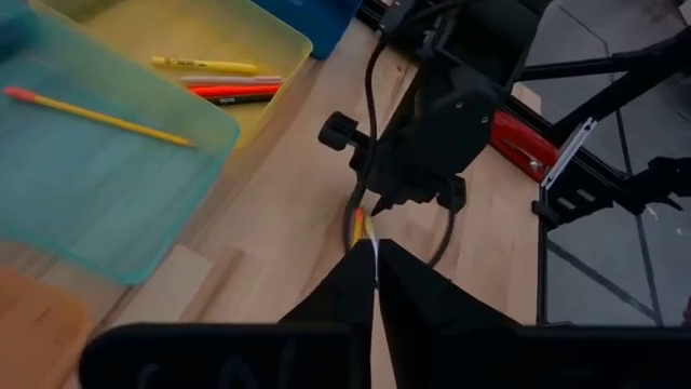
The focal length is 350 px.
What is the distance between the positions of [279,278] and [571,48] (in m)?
4.34

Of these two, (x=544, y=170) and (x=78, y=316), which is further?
(x=544, y=170)

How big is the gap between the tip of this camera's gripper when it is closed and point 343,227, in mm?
329

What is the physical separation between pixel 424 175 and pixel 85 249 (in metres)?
0.31

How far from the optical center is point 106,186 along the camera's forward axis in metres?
0.34

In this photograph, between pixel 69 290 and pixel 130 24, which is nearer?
pixel 69 290

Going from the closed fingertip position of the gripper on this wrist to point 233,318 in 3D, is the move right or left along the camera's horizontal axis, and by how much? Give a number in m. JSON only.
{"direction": "left", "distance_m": 0.120}

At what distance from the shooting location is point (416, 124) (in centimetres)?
28.2

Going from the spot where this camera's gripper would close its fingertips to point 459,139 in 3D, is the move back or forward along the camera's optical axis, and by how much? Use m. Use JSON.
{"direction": "forward", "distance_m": 0.171}

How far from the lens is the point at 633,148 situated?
10.236ft

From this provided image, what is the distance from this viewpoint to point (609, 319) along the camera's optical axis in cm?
192.7

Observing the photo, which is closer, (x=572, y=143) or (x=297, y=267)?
(x=297, y=267)

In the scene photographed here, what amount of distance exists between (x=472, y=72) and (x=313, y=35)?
34.7cm

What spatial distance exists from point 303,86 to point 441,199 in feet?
0.90

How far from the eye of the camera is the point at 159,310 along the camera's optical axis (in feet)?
1.03

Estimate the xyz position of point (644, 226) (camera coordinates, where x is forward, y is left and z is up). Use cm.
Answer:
(259.9, -222.7, -21.3)

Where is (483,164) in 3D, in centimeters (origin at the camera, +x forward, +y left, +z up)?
(62.6, -24.3, 6.0)

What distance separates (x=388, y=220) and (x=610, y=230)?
2.58 metres

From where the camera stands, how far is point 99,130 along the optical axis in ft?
1.19

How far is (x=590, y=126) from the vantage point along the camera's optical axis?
0.67m

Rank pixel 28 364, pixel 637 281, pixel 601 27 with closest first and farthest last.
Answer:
pixel 28 364 → pixel 637 281 → pixel 601 27

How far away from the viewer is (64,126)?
0.35 metres

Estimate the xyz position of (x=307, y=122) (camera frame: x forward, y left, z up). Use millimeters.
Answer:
(491, 57, 106)

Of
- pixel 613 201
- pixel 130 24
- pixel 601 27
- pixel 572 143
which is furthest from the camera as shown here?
pixel 601 27

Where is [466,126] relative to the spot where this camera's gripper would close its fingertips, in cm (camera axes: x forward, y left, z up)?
(16.3, -8.3, 7.5)

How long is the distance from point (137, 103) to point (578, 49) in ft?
14.64

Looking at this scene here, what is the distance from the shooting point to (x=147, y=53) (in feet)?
1.41
